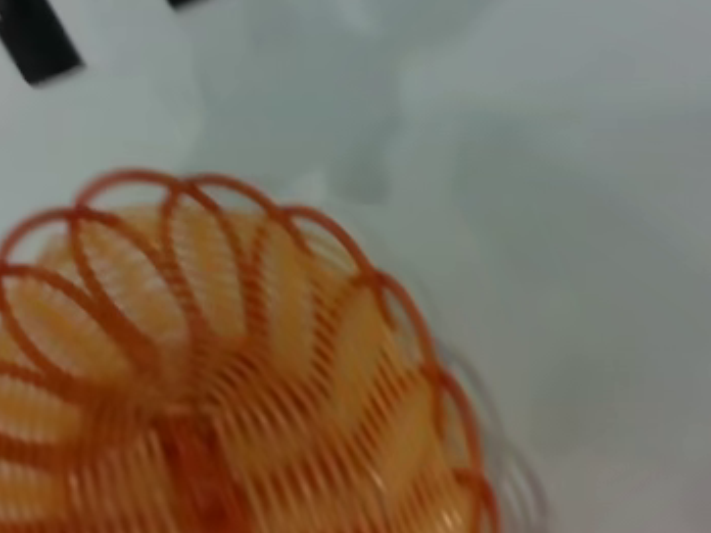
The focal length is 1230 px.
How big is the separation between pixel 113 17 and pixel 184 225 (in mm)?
143

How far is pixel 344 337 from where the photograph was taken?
1.085 feet

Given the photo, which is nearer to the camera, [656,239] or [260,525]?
[260,525]

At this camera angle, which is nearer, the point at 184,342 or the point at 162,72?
the point at 184,342

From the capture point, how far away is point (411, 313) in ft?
1.154

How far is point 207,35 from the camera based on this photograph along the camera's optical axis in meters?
0.447

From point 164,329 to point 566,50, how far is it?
6.72 inches

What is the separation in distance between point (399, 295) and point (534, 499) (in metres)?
0.070

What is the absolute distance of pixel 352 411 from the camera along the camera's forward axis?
32.9 cm

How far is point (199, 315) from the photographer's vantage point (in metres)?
0.355

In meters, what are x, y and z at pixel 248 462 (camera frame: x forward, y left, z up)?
(0.332, 0.029, -0.053)

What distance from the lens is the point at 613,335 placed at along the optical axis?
364 mm

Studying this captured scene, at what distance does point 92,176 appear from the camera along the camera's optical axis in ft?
1.371

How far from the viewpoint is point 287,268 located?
1.113ft

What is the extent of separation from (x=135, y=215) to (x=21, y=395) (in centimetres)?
5.9

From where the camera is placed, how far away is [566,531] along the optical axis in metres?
0.335

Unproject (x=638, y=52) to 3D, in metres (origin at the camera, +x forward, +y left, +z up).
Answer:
(0.419, -0.095, 0.072)

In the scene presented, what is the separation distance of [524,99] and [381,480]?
0.154m

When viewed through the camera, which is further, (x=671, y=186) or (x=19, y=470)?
(x=671, y=186)

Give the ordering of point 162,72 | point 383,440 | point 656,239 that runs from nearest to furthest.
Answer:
point 383,440, point 656,239, point 162,72

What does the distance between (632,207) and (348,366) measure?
0.114 meters

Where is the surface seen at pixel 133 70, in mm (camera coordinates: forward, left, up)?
(442, 79, 70)

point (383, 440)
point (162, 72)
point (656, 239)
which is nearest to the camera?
point (383, 440)
